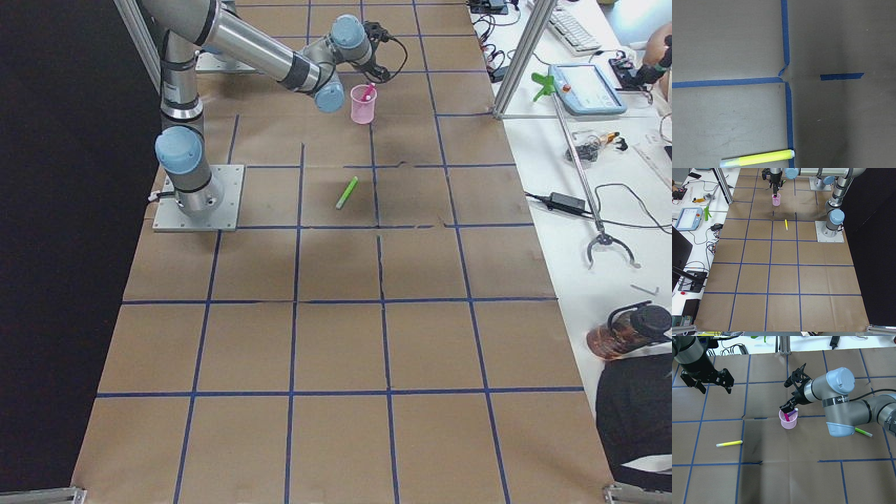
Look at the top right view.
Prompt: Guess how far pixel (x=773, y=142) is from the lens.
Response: 46.8 centimeters.

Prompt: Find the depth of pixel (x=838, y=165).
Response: 47.2 centimeters.

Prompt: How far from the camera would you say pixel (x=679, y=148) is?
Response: 47.0 centimeters.

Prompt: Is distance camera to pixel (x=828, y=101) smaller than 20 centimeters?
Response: No.

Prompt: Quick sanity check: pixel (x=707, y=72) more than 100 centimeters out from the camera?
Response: No.

